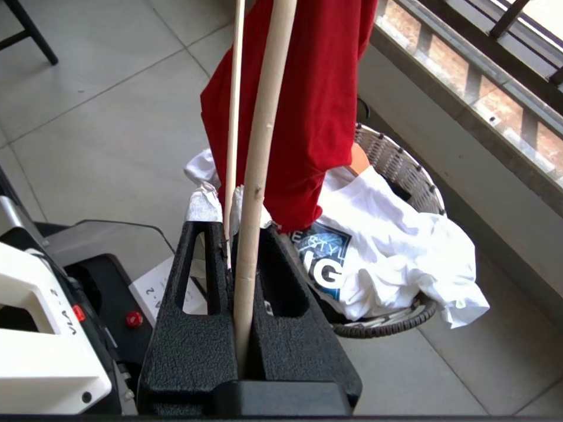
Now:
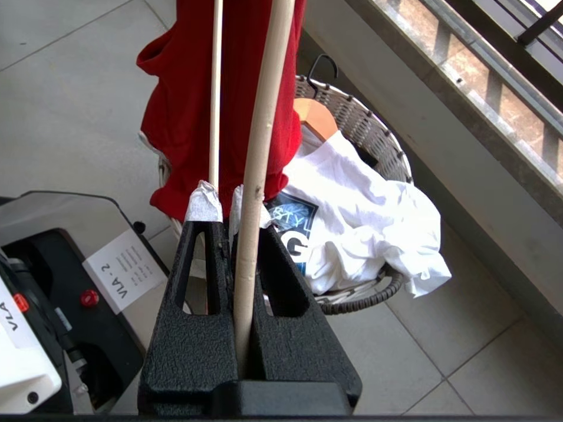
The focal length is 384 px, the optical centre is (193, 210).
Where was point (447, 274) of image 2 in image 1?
[484, 305]
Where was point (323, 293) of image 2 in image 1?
[357, 319]
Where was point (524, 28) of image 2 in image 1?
[556, 69]
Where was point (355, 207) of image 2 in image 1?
[388, 237]
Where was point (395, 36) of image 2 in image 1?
[426, 79]
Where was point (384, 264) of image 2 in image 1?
[418, 292]
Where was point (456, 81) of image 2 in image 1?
[489, 119]
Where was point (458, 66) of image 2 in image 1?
[491, 106]
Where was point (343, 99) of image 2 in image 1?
[374, 137]
